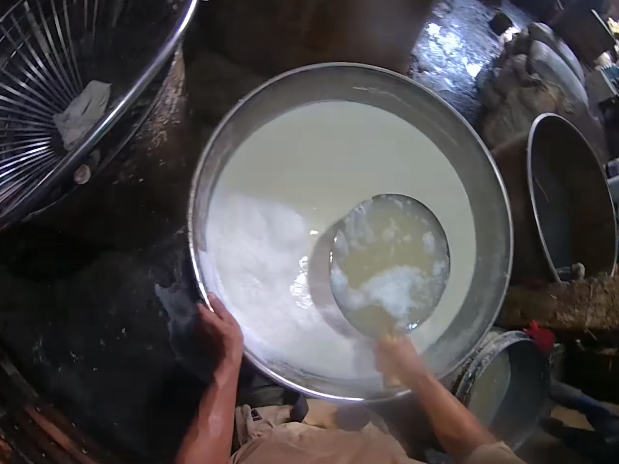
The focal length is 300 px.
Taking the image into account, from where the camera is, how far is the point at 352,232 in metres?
0.560

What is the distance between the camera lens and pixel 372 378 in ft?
2.366

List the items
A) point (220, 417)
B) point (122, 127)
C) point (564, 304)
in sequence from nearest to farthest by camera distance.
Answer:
point (220, 417), point (122, 127), point (564, 304)

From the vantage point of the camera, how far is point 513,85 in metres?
1.433

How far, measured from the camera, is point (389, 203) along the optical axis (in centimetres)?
58.5

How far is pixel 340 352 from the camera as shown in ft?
2.236

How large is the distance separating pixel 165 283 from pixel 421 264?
3.498 feet

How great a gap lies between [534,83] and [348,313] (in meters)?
1.809

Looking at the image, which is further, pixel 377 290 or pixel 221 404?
pixel 377 290

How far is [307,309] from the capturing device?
0.684 meters

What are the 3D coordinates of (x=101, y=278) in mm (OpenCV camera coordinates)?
(-947, 206, 1104)

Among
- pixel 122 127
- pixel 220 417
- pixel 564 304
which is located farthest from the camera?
pixel 564 304

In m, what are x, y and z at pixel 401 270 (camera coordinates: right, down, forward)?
(0.186, 0.078, 0.584)

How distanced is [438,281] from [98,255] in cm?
132.6

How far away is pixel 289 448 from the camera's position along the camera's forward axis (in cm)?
31.6

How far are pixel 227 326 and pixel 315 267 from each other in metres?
0.292

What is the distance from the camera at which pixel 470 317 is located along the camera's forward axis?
68.8 cm

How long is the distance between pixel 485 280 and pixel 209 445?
0.749 m

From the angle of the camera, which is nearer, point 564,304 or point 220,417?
point 220,417

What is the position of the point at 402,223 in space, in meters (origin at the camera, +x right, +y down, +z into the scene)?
(0.190, -0.017, 0.596)

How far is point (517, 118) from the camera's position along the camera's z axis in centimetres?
139.0

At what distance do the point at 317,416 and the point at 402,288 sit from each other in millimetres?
303

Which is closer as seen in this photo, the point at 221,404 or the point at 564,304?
the point at 221,404
